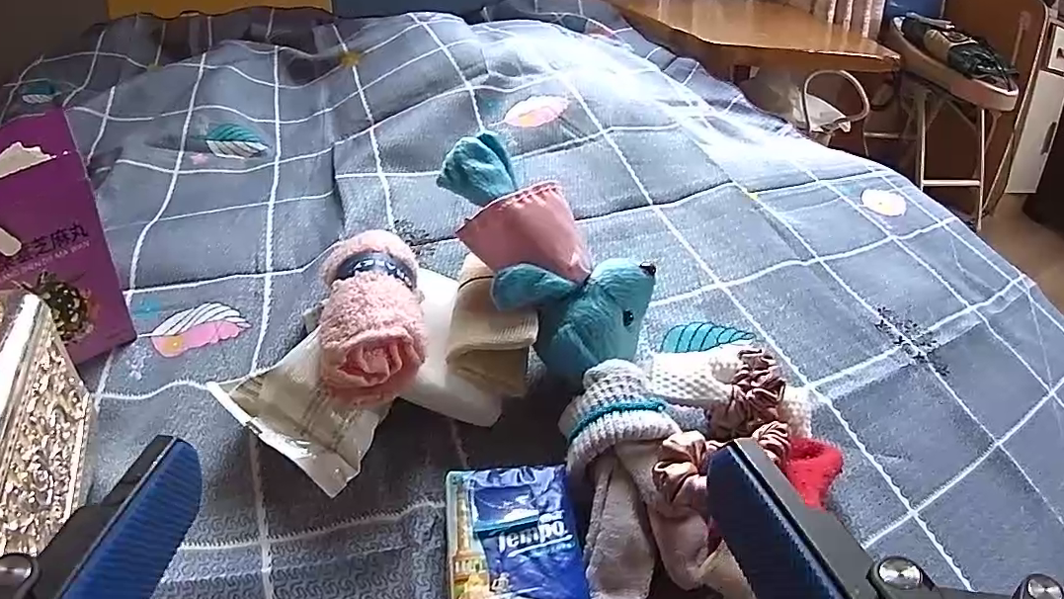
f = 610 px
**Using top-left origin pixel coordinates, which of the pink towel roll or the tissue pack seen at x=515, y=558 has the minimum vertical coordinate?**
the pink towel roll

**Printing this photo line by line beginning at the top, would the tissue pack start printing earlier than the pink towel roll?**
no

